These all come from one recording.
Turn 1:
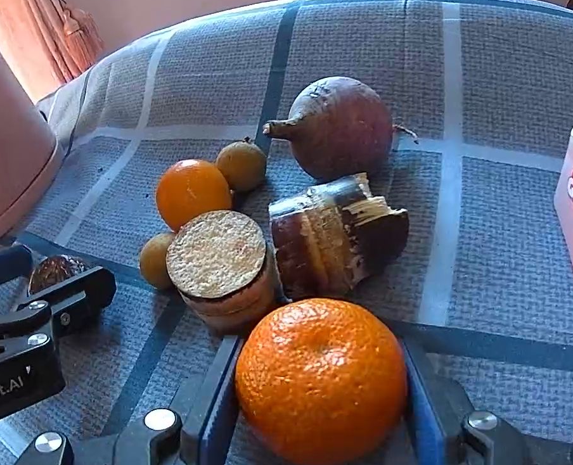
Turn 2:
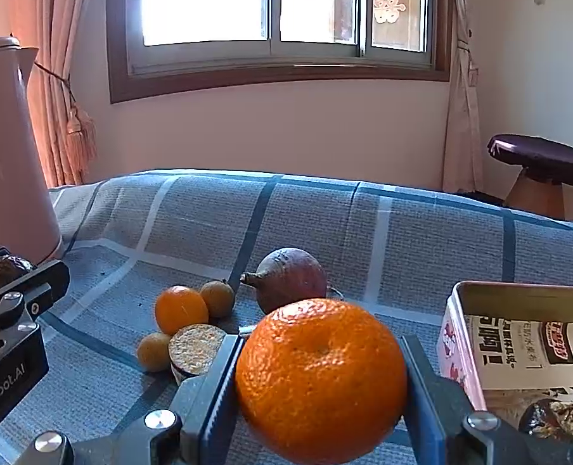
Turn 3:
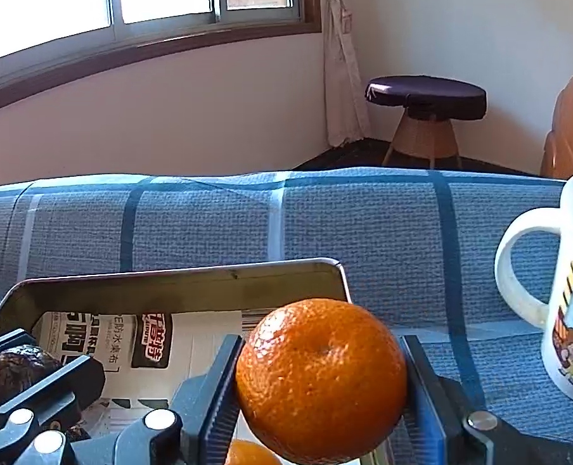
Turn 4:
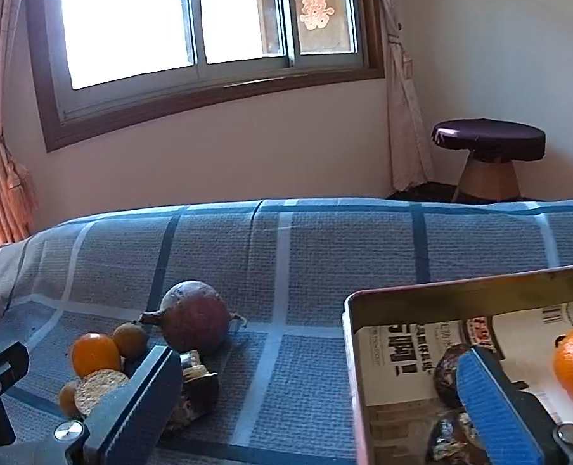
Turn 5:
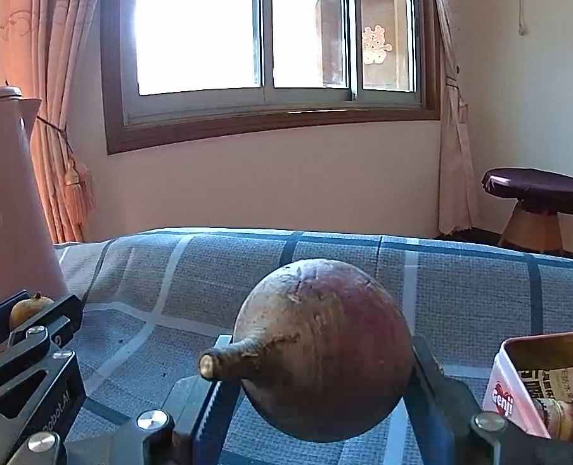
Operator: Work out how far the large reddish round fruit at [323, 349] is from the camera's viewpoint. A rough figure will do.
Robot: 0.08 m
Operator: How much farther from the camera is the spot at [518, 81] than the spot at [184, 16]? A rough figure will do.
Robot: 0.82 m
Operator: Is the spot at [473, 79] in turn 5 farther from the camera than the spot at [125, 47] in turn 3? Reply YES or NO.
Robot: YES
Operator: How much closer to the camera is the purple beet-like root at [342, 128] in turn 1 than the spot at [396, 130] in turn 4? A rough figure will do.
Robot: 2.05 m
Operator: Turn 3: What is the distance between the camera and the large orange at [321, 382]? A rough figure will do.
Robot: 0.08 m
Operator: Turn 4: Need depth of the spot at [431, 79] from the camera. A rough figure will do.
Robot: 2.23 m
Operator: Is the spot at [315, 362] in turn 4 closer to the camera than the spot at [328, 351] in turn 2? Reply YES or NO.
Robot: NO
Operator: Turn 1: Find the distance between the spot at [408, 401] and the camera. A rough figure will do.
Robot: 0.09 m
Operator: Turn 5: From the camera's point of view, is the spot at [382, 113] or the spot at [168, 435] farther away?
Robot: the spot at [382, 113]
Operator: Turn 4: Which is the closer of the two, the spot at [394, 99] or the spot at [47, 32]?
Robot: the spot at [47, 32]
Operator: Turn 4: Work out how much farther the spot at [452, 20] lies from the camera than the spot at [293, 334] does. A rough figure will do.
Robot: 1.71 m
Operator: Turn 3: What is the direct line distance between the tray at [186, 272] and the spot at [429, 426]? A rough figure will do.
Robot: 0.15 m
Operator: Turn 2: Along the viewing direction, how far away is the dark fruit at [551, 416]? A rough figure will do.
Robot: 0.14 m
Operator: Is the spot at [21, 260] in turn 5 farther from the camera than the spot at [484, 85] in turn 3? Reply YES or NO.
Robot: NO
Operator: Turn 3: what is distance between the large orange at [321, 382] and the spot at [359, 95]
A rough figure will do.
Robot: 2.32 m
